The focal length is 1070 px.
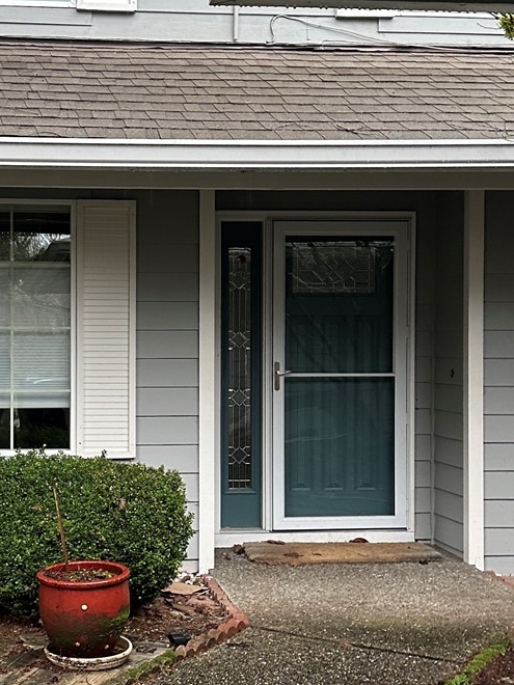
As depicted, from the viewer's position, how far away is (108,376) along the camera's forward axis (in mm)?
6192

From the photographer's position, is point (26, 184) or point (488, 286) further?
point (488, 286)

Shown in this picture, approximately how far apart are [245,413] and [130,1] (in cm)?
269

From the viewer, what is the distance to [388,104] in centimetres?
621

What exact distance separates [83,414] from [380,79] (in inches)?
107

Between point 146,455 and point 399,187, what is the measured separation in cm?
209

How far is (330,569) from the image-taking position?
20.8 feet

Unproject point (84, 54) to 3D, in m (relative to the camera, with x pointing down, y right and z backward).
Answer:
(-1.76, -1.06, -6.47)

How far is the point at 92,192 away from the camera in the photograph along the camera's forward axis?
619cm

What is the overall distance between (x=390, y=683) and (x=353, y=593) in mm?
1352

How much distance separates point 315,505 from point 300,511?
10 centimetres

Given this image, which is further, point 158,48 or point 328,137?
point 158,48

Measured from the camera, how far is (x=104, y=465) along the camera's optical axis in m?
5.51

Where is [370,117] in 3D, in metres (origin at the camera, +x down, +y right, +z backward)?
(-1.23, 0.60, -5.97)

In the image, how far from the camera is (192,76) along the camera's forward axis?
6387mm

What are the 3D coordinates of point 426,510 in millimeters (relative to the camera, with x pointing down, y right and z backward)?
(1072, 1062, -6979)

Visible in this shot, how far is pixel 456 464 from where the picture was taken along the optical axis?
663 centimetres

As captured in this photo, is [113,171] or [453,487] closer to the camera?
[113,171]

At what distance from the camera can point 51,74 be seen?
241 inches

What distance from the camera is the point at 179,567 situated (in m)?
5.52

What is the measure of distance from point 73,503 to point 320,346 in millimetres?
2232
